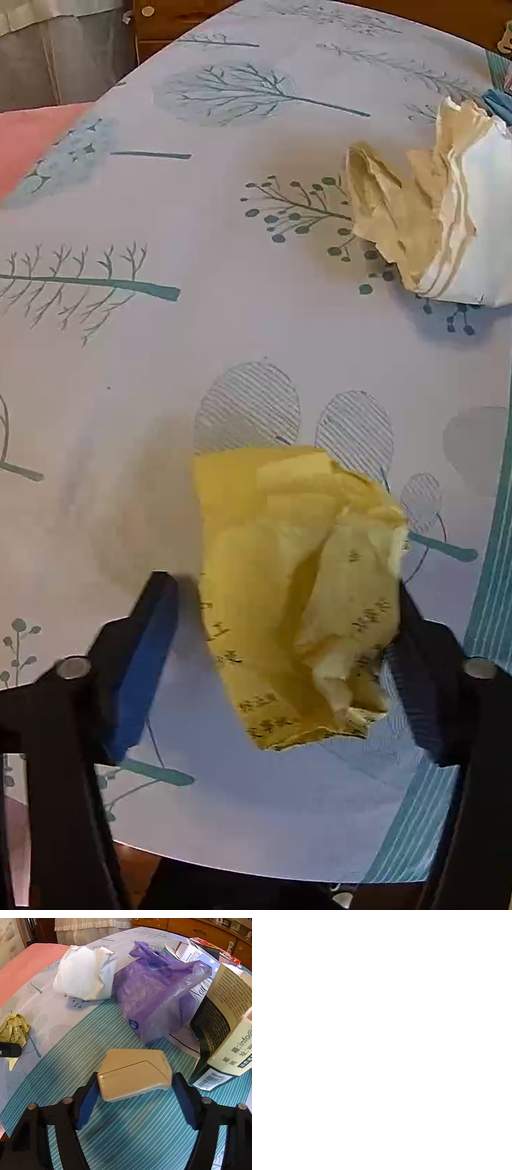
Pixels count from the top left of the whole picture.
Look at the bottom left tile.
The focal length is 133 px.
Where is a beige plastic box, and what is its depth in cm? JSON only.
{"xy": [135, 1075], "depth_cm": 10.1}
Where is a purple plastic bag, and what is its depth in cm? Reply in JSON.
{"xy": [158, 993], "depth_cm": 11.6}
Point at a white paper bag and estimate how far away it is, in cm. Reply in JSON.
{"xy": [86, 974], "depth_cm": 14.4}
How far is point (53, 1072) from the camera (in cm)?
12.3
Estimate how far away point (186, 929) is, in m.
0.631
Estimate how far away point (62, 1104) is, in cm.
6.8
